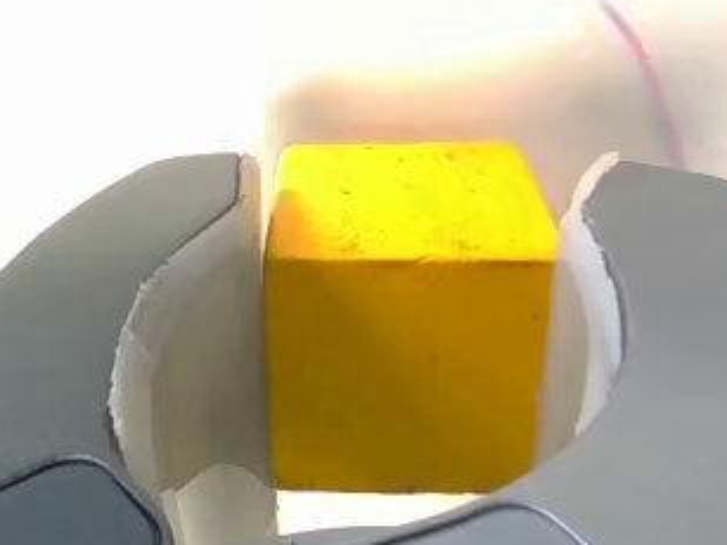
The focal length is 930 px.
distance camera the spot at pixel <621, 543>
approximately 6.2 centimeters
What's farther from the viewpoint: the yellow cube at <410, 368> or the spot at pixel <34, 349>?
the yellow cube at <410, 368>
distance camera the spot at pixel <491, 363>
approximately 11.6 centimeters
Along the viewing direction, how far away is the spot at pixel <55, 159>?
approximately 17.4 centimeters
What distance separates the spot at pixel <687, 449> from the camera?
approximately 6.9 centimeters
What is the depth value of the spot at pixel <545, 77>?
approximately 16.2 centimeters
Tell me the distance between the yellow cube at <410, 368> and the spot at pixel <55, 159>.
approximately 9.4 centimeters
